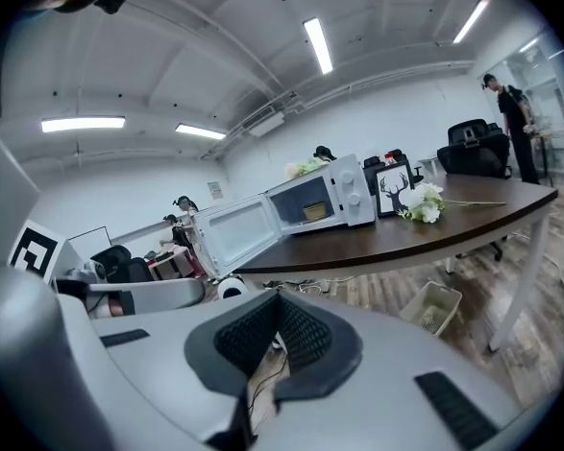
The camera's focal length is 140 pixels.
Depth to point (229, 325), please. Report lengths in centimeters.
6.6 cm, roughly.

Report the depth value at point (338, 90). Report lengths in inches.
94.7 in from the camera.

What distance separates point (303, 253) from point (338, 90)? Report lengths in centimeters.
The distance is about 386.9 cm.

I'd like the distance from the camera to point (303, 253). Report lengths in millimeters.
488 mm, roughly.

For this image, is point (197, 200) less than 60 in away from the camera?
nope

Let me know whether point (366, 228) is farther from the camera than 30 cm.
yep

